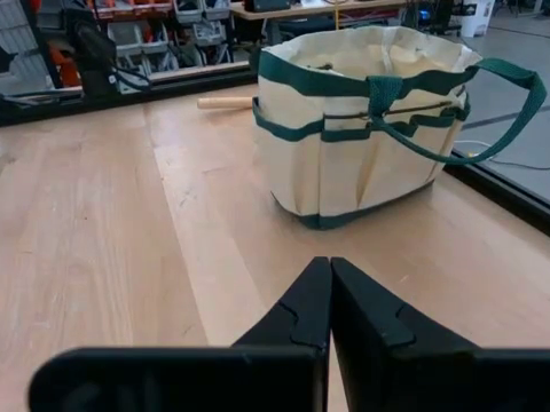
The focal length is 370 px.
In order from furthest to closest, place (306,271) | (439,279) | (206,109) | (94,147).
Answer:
(206,109), (94,147), (439,279), (306,271)

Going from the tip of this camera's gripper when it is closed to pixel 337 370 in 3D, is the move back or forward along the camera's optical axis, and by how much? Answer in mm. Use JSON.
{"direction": "forward", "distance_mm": 119}

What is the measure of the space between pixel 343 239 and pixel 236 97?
0.37 meters

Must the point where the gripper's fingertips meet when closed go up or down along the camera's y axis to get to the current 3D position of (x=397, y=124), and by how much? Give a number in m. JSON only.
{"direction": "up", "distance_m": 0.083}

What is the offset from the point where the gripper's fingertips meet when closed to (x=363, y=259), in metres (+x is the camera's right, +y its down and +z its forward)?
(0.060, 0.026, 0.200)

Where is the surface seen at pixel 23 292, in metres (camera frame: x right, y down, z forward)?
(-0.203, 0.070, 0.304)

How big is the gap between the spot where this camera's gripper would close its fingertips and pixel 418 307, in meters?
0.19

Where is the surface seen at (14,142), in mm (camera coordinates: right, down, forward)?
(-388, -95, 564)

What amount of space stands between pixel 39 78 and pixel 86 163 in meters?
2.54

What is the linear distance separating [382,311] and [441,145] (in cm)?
29.2

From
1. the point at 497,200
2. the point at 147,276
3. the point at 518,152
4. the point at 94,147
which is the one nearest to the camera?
the point at 147,276

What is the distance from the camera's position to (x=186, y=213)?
0.38 metres

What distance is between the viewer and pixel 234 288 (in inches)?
11.45

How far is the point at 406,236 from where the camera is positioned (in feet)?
1.08

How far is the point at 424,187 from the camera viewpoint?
380mm

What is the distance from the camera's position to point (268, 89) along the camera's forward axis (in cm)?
29.1

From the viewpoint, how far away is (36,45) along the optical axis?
2362 millimetres

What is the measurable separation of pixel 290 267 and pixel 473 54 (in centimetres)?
22.6

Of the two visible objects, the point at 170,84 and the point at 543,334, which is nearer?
the point at 543,334

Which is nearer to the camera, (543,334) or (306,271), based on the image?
(306,271)

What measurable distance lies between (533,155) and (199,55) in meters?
2.08

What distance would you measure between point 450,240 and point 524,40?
207.69 inches

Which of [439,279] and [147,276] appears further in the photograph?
[147,276]

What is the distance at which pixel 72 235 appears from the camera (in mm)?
364

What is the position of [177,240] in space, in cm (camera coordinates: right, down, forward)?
(-9.0, 3.2, 34.6)

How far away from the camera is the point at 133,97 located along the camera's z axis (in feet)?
2.21

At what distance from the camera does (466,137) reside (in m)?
2.42
